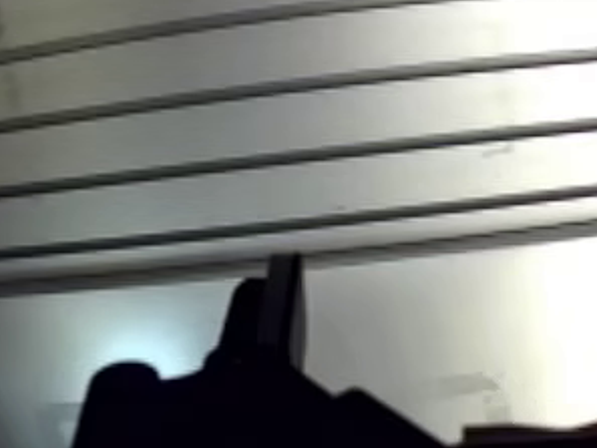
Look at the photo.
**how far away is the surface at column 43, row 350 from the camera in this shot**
About 59.2cm.

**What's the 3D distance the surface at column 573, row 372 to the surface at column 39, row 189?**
About 43.6cm.

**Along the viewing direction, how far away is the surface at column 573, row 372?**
About 58.0cm.

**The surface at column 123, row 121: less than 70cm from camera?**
Yes.

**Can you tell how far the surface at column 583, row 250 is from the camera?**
About 53.6cm.

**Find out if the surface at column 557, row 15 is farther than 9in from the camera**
Yes.

